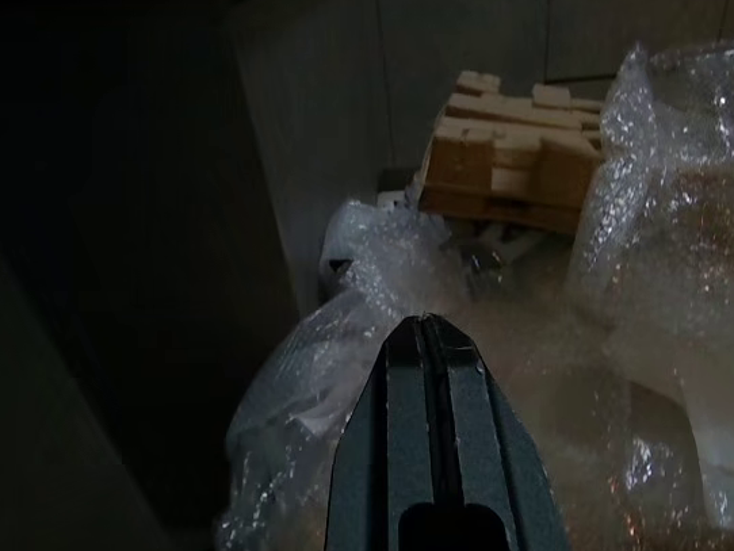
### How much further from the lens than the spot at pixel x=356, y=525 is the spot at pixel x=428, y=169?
16.7 in

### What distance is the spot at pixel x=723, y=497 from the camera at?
15.0 in

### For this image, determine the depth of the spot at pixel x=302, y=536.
17.8 in

